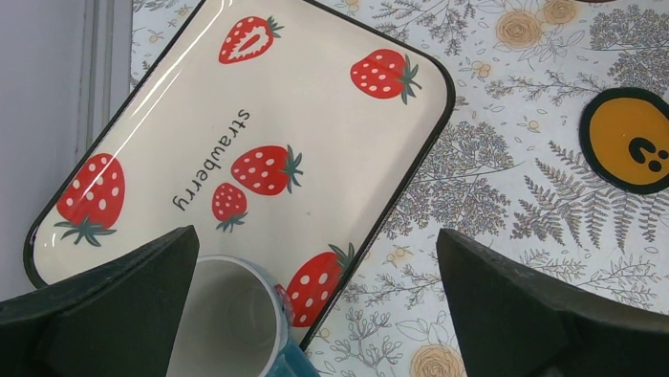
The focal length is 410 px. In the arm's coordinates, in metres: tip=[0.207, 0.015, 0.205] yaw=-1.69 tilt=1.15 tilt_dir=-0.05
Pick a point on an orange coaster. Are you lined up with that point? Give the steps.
Orange coaster: at (633, 129)
Where the gripper would land if it went straight down: (350, 273)
Offset right in the picture ~ 0.235 m
Offset up in the picture ~ 0.115 m
Picture right, in the arm's axes = (cos(yaw), sin(yaw)) = (cos(-1.69), sin(-1.69)) = (-0.119, -0.993)
Picture up, in the arm's axes = (-sin(yaw), cos(yaw)) = (0.993, -0.119)
Move = offset right * picture right + offset up * picture up = 0.235 * (-0.119, -0.993) + 0.115 * (0.993, -0.119) = (0.086, -0.247) m
Goal = tip + move = (0.207, 0.015) + (0.086, -0.247) = (0.293, -0.232) m
Length of the move = sqrt(0.086**2 + (-0.247)**2) = 0.262 m
Lined up (within 0.02 m)? 0.262 >= 0.02, so no
